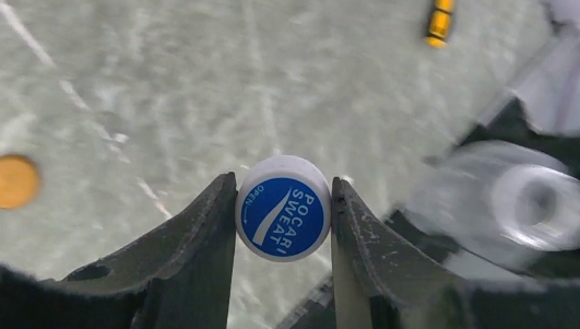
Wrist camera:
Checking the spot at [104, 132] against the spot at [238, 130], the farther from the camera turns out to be the spot at [238, 130].
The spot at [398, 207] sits 0.573 m from the camera.
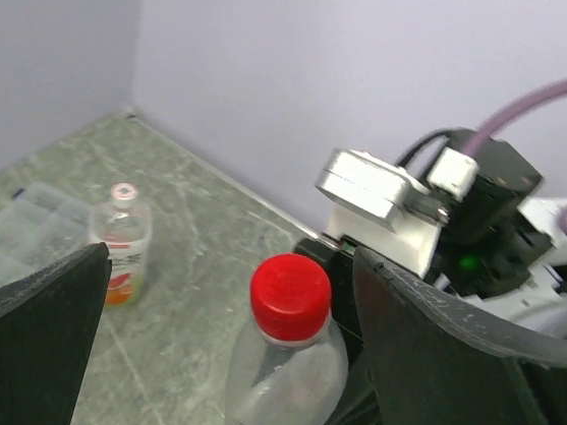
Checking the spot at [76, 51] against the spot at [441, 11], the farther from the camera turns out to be the spot at [76, 51].
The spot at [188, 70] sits 0.900 m from the camera.
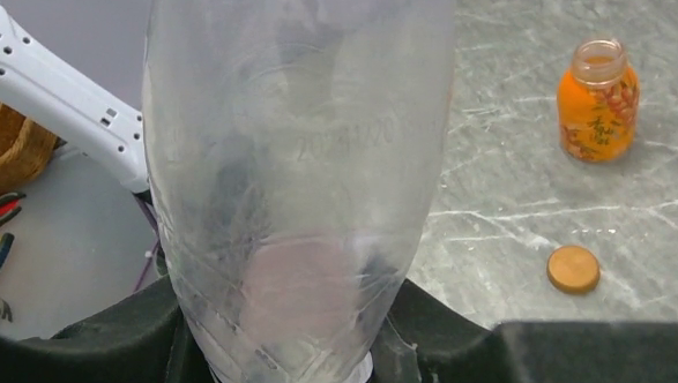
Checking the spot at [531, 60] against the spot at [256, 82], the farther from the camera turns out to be the spot at [531, 60].
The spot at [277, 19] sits 0.067 m from the camera.
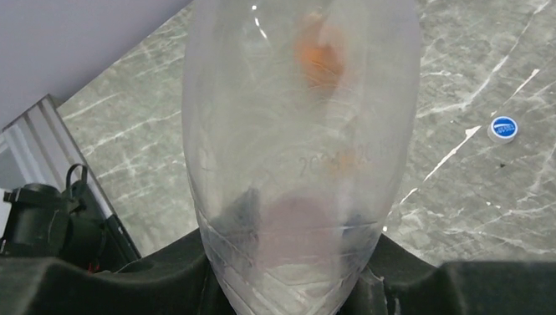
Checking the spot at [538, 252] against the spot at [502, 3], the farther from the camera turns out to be the spot at [502, 3].
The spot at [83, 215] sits 0.533 m from the camera.
